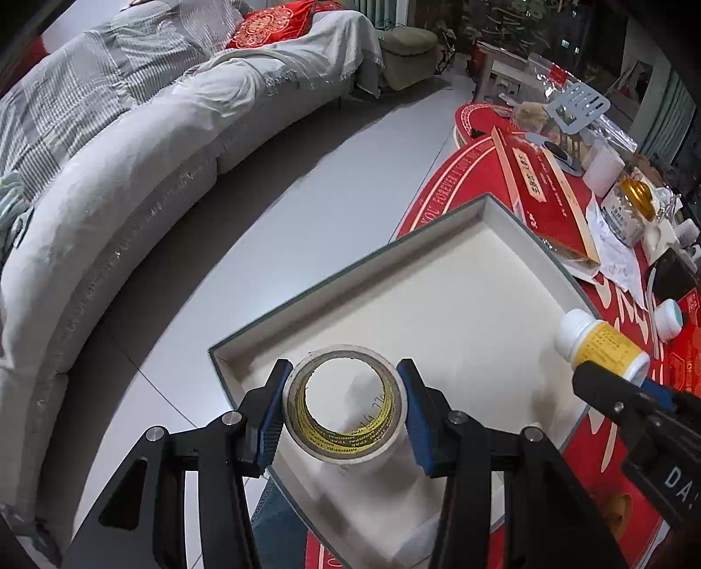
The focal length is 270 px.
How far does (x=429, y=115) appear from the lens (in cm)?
126.2

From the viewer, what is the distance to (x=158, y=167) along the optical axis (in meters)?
0.47

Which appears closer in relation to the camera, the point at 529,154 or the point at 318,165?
the point at 529,154

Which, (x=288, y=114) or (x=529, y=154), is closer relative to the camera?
(x=529, y=154)

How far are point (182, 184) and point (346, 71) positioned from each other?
851mm

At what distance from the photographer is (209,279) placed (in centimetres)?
72.4

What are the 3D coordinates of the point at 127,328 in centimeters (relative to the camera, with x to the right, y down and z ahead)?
(-68.2, 9.1, 64.4)

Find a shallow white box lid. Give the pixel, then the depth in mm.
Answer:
(350, 272), 190 mm

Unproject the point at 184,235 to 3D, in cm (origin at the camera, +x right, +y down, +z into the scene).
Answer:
(-55.1, -22.1, 79.4)

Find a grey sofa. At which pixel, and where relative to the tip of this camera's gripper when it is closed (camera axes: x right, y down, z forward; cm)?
(131, 174), offset (-47.4, -31.2, 28.0)

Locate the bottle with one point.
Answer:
(603, 344)

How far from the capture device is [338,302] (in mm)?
206

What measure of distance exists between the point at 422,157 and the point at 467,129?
1.799 ft

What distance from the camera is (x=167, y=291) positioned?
0.70m

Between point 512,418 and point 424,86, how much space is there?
2.29 meters

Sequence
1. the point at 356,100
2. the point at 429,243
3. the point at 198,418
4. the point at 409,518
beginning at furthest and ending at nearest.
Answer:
the point at 356,100
the point at 198,418
the point at 429,243
the point at 409,518

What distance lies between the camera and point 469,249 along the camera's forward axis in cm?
23.6

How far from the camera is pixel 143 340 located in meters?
0.63

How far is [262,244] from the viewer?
782mm

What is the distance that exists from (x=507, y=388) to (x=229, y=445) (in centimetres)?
19.7
